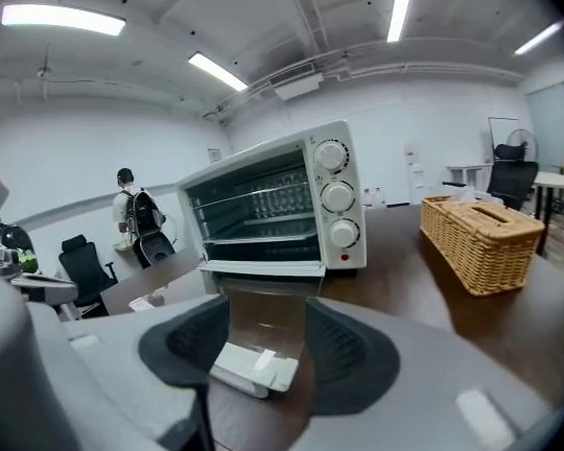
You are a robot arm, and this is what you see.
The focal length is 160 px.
I need the actual distance from the handle at (253, 368) to the spot at pixel (389, 264), not the on-screen one. Give it in meters. Roughly is fine. Tell me briefly. Write "missing" for anything that's not in the picture. Looks like 0.3 m.
Point to the oven. Write "missing" for anything that's not in the picture. (264, 207)
the depth at the spot at pixel (191, 265) in meters? Roughly is fine. Tell me briefly. 0.5 m from the camera.
